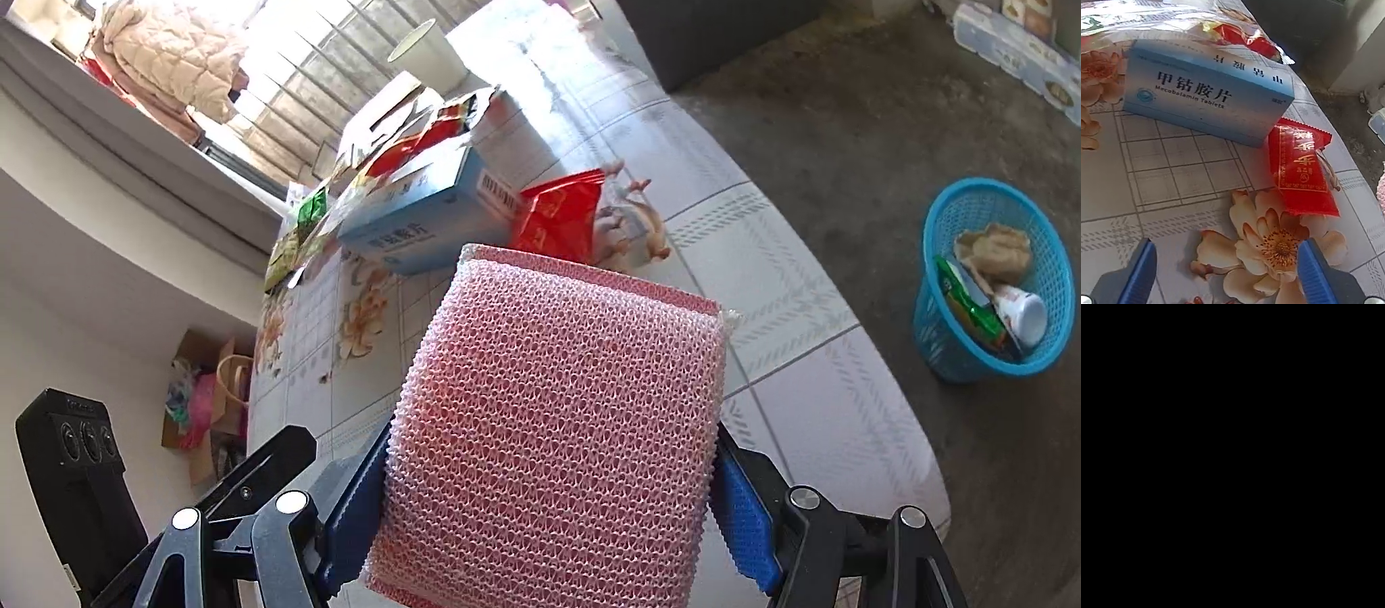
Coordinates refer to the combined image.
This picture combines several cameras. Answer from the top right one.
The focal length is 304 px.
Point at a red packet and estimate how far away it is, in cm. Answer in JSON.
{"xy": [1303, 167], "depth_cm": 23.9}
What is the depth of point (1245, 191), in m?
0.253
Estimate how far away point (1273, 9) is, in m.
0.945
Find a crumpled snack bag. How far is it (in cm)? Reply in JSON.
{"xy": [1105, 31], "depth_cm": 19.5}
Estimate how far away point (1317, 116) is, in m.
0.355
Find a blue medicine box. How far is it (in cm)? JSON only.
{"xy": [1209, 93], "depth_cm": 23.0}
